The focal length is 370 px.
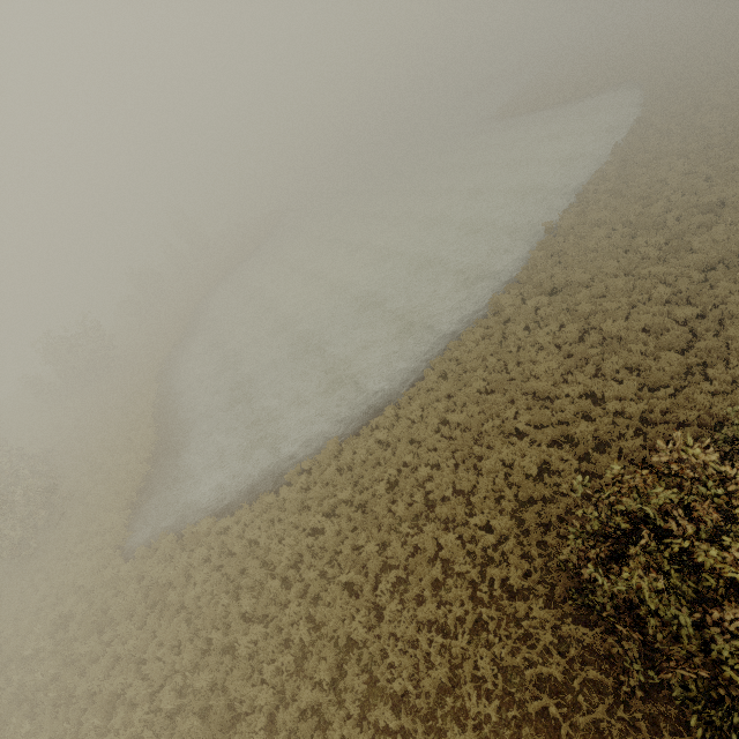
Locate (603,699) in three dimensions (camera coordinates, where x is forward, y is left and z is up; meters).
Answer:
(7.64, -4.84, -6.82)

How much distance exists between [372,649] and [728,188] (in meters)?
24.6

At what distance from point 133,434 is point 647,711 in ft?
87.4

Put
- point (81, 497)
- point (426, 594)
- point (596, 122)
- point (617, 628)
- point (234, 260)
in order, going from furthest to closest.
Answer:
point (234, 260) → point (596, 122) → point (81, 497) → point (426, 594) → point (617, 628)

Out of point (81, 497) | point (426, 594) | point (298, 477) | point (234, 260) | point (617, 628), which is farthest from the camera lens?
point (234, 260)

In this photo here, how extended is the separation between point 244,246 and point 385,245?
28227 millimetres

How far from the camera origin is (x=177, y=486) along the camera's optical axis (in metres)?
18.9

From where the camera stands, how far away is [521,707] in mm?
8039

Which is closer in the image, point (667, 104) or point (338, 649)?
point (338, 649)

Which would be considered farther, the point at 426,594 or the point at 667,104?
the point at 667,104

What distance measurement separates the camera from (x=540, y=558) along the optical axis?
9930 mm

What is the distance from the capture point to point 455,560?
10.7 metres

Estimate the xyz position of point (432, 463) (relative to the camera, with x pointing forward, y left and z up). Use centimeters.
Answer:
(1352, -230, -344)

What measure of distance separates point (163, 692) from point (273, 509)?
587cm

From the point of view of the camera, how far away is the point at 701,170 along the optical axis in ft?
64.2

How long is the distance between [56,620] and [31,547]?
5.95 metres

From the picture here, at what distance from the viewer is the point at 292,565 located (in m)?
12.8

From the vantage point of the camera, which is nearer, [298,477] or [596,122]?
[298,477]

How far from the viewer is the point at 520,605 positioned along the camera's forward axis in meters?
9.17
